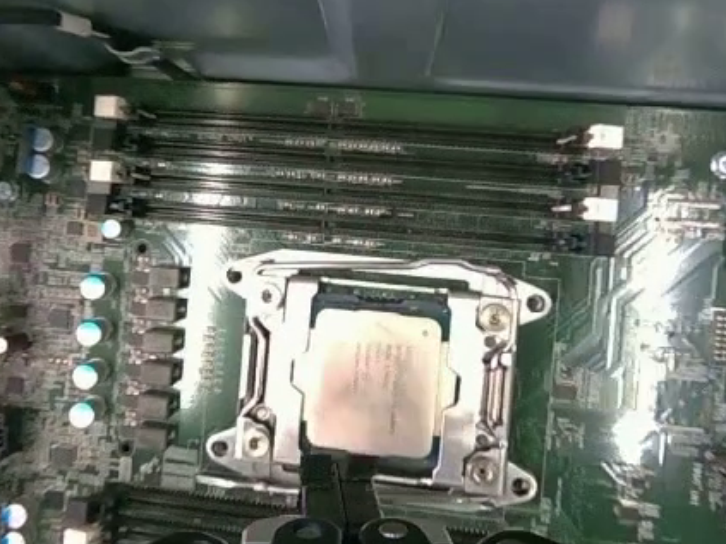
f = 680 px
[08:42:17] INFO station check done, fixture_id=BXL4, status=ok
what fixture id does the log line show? BXL4
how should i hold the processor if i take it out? gently, by its edges
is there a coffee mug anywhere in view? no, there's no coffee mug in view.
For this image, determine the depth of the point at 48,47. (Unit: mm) About 190 mm
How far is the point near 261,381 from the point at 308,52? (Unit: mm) About 102 mm
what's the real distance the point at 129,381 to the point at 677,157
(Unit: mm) About 186 mm
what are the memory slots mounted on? they're mounted on a green circuit board.
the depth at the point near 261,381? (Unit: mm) About 215 mm
